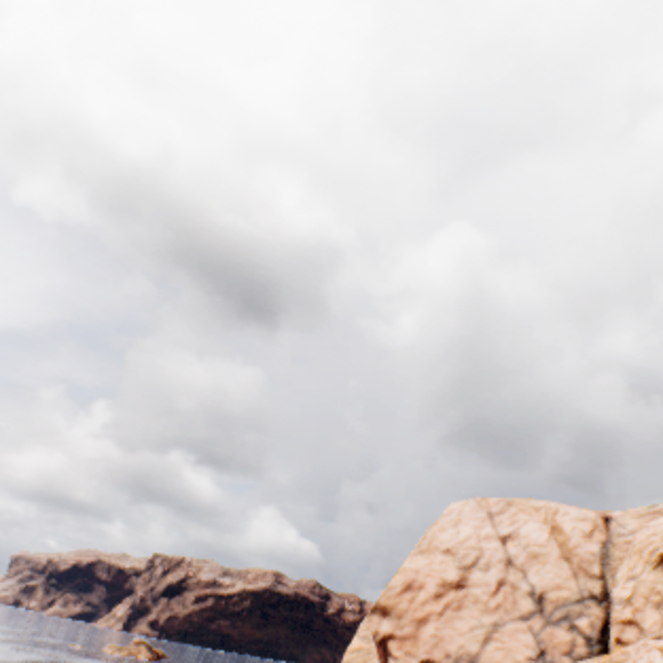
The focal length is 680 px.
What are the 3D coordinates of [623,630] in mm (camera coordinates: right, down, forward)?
(26527, 27531, 60163)

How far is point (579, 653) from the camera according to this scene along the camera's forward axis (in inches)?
2761

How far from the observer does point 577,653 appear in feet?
230

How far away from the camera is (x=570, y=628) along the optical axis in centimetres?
7249

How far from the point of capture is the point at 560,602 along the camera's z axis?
2959 inches

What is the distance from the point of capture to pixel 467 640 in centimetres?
7580

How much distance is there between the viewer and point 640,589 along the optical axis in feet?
205

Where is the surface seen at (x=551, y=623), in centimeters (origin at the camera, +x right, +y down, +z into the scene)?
(2457, 3313, 7390)

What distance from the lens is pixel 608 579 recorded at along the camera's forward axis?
73.0m

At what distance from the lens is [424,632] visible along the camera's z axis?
77.9 m

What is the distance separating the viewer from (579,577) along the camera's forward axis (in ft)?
248
